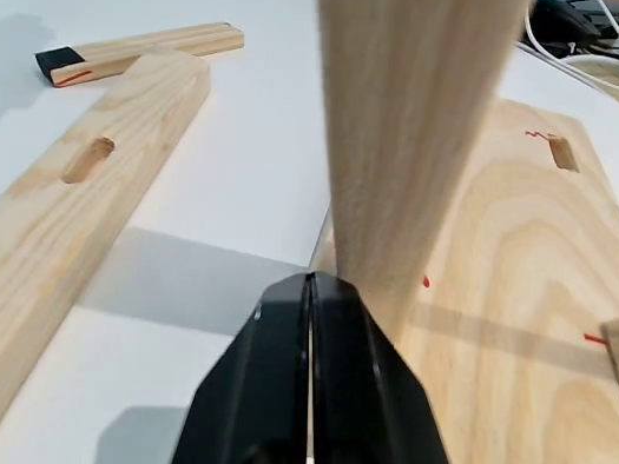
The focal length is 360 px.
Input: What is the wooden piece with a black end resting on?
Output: It is lying on the white surface.
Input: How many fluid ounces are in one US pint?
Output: 16 fluid ounces
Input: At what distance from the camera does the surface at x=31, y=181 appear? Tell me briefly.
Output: The surface at x=31, y=181 appears at a camera distance of 5.8 in.
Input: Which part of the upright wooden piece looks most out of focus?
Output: The upper part, nearest the camera
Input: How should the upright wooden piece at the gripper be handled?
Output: Grip firmly and keep it upright
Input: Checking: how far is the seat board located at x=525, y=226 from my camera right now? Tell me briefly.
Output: The camera is separated from the seat board located at x=525, y=226 by 6.6 in.
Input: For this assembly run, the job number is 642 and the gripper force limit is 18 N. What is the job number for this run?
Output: The job number is 642.
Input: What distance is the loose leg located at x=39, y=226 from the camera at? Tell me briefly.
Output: The loose leg located at x=39, y=226 is at a depth of 5.2 in.
